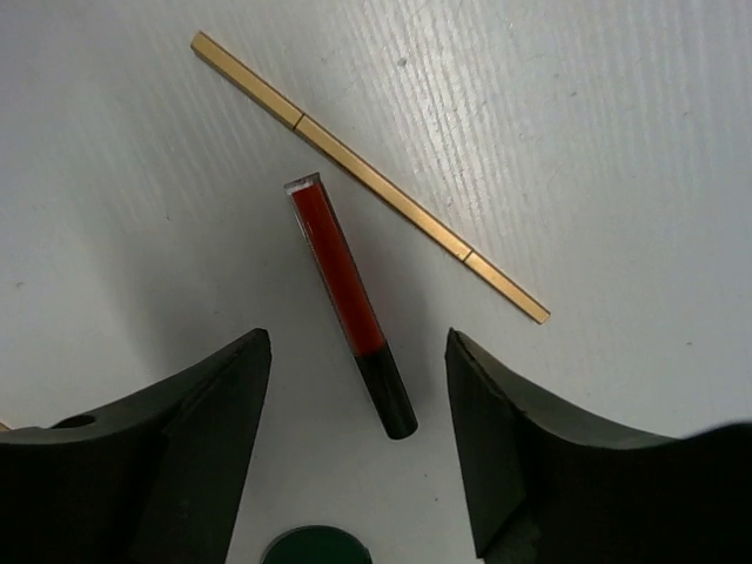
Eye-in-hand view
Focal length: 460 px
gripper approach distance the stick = 1.9 inches
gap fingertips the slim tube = 0.8 inches
